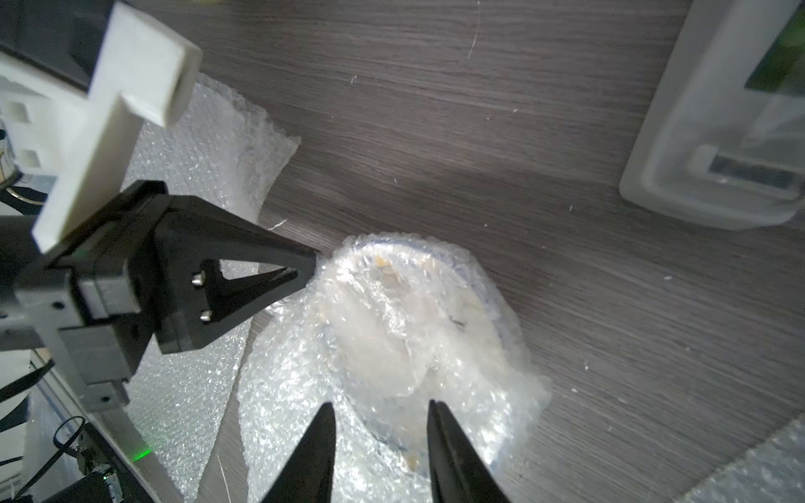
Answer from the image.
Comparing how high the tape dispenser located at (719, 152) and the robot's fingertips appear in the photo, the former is higher.
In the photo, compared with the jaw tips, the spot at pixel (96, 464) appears lower.
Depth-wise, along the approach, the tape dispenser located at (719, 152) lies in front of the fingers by 5.4 centimeters.
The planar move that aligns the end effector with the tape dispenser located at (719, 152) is 12.8 centimeters right and 7.1 centimeters up.
